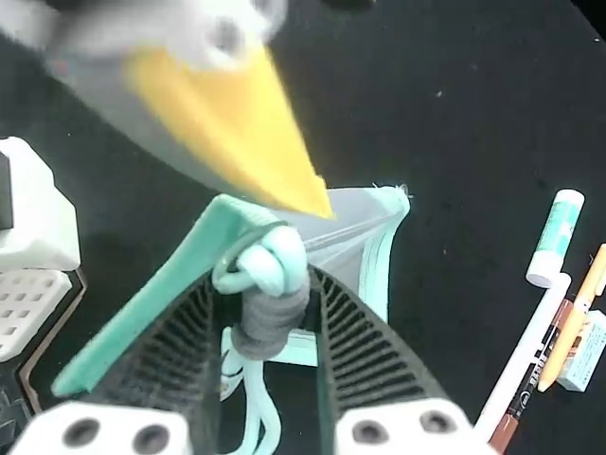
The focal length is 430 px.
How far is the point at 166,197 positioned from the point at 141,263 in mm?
45

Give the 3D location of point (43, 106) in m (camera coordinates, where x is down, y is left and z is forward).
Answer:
(-0.075, 0.166, 0.282)

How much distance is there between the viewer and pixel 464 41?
0.36m

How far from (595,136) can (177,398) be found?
0.40 m

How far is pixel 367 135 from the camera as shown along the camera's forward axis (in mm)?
319

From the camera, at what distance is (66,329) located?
25.2cm

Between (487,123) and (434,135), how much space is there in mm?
48

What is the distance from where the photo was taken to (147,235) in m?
0.27

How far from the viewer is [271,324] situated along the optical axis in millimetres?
118

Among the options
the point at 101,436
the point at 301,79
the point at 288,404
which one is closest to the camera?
the point at 101,436

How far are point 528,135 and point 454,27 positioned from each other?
0.11 m

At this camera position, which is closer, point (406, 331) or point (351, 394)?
point (351, 394)

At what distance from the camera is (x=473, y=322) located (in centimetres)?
29.8

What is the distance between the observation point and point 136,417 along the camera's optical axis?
7.5cm

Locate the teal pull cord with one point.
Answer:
(267, 259)

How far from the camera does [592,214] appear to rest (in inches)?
13.27

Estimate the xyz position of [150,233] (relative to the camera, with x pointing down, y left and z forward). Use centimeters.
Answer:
(0.8, 9.4, 27.4)

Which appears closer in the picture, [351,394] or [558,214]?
[351,394]
